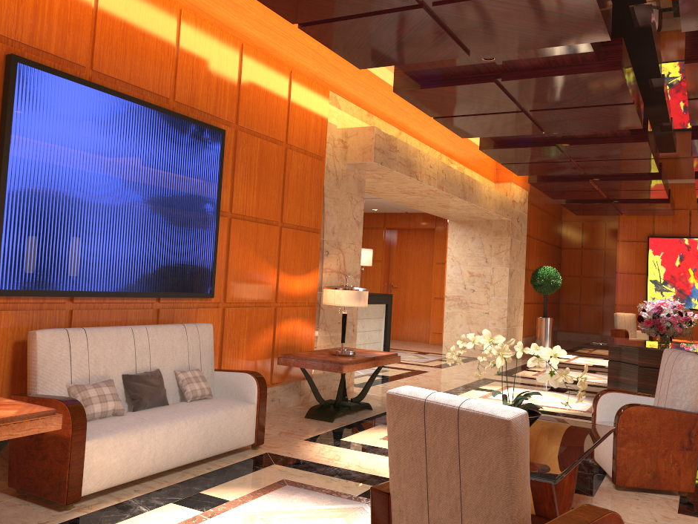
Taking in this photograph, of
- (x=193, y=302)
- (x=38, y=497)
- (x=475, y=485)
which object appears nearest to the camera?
(x=475, y=485)

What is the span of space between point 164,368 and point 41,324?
914 mm

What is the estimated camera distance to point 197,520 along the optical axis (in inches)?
142

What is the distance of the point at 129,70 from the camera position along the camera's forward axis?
4.78 metres

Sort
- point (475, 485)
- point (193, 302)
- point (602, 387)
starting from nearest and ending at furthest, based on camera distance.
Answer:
point (475, 485), point (193, 302), point (602, 387)

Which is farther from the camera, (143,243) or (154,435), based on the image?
(143,243)

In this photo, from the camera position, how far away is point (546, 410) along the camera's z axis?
296 inches

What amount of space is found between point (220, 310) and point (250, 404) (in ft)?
3.52

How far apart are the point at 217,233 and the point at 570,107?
392 cm

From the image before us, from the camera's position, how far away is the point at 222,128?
5.71 meters

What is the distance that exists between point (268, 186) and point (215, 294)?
124cm

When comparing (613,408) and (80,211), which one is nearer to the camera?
(80,211)

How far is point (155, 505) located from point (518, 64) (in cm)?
462

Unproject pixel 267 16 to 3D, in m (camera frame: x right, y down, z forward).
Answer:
(-0.79, -2.36, 6.26)

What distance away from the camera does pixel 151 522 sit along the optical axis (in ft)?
11.6

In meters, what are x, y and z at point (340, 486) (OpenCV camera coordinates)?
(-0.05, 1.46, 4.34)

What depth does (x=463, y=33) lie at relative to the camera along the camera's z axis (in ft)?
16.3

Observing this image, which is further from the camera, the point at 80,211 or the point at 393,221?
the point at 393,221

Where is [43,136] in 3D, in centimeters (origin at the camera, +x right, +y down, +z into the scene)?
(-193, -79, 413)

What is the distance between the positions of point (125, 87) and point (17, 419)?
2580 mm

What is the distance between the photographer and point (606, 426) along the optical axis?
14.1 feet

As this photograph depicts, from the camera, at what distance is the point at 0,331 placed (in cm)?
400

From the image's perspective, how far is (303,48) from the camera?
22.4 ft
